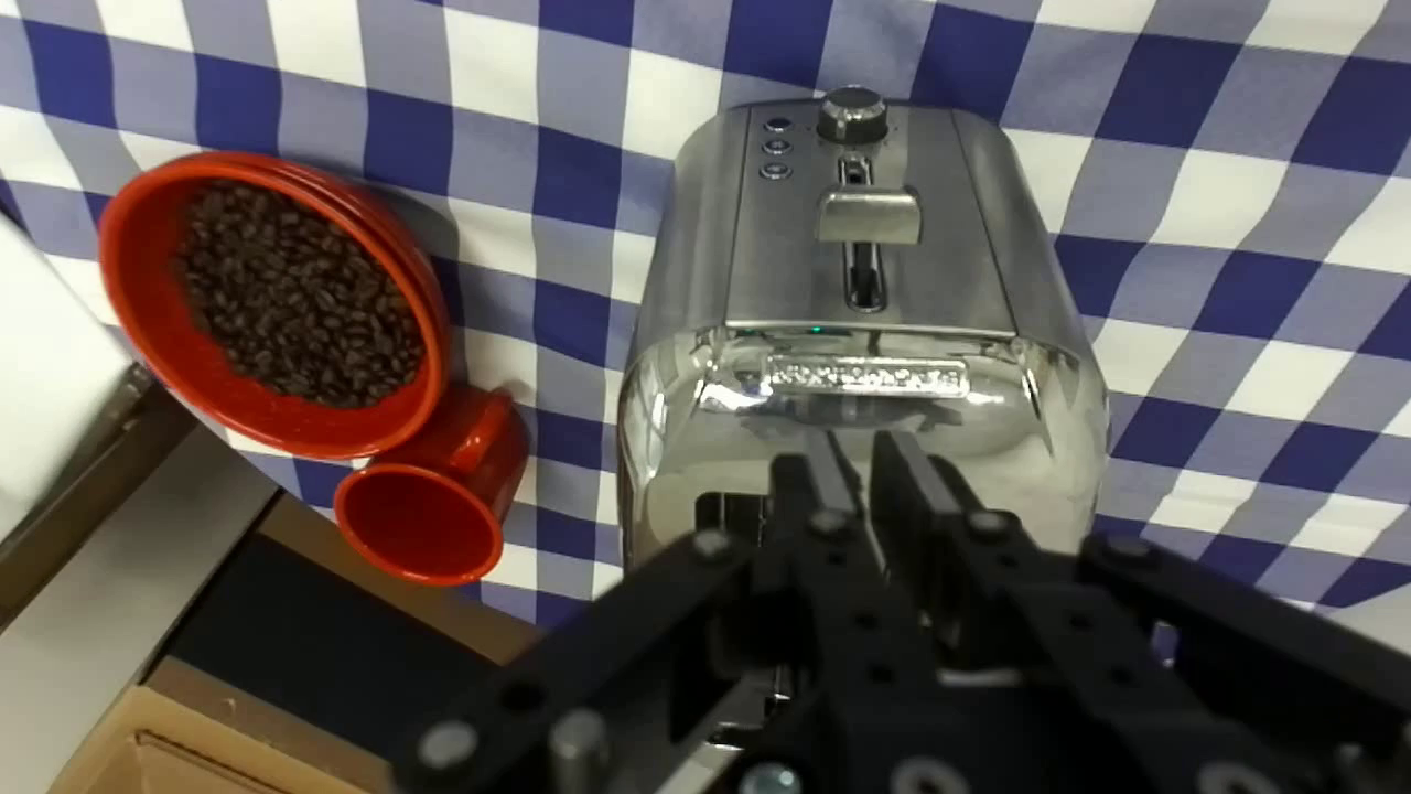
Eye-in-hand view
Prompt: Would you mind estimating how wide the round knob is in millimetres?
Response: The round knob: about 25 millimetres.

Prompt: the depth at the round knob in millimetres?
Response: 297 millimetres.

